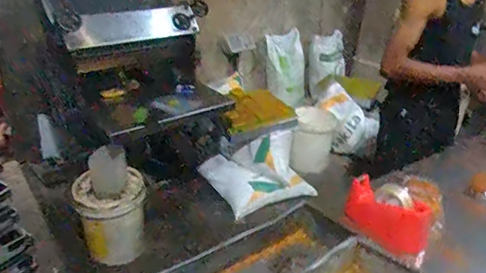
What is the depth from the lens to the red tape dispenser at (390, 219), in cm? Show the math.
Edge pixels: (347, 197), (427, 237)
Physical size across the line of sight: about 21.0 cm
Size in pixels = sqrt((427 - 347)^2 + (237 - 197)^2) = 89 px
Focal length: about 440 px
Distance from the camera = focal length * physical size / size in pixels = 440 * 21.0 / 89 = 103.8 cm
